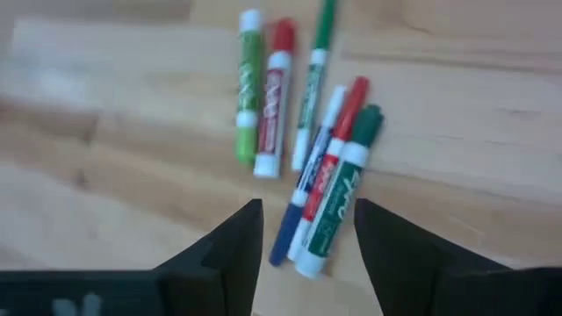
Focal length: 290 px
The point at (299, 158) or the point at (136, 134), which one's closer?

It's the point at (299, 158).

Compute the depth of the point at (176, 67) in camera coordinates.

About 26 centimeters.

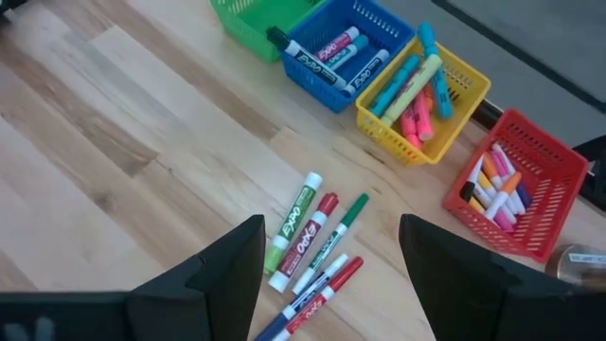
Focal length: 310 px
The point at (543, 115) or the point at (227, 217), which one's closer?

It's the point at (227, 217).

Compute the depth of the point at (436, 116) in camera coordinates.

About 42 centimeters.

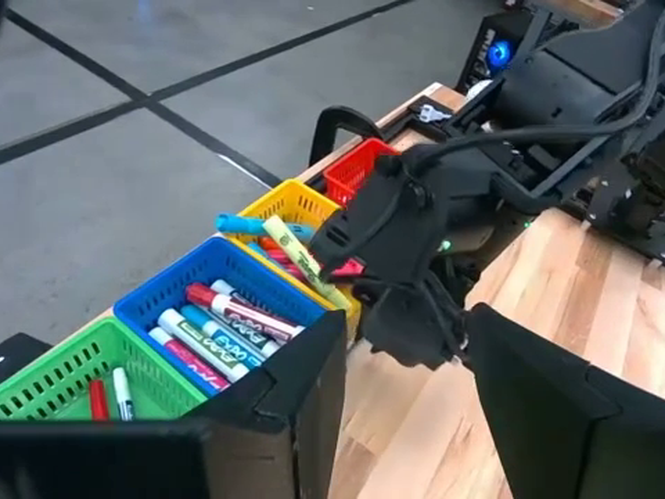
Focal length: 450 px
The point at (389, 29) or the point at (651, 22), which one's closer?

It's the point at (651, 22).

Compute the depth of the point at (381, 183) in camera coordinates.

About 25 centimeters.

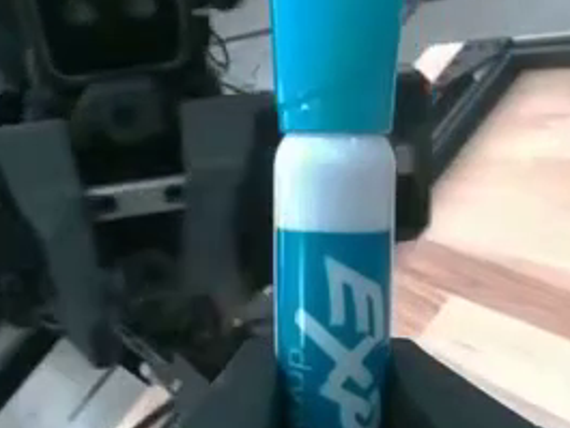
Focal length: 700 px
The point at (424, 306) or the point at (72, 190), which one's closer?

It's the point at (72, 190).

Compute the depth of the point at (463, 5) in camera coordinates.

About 292 centimeters.

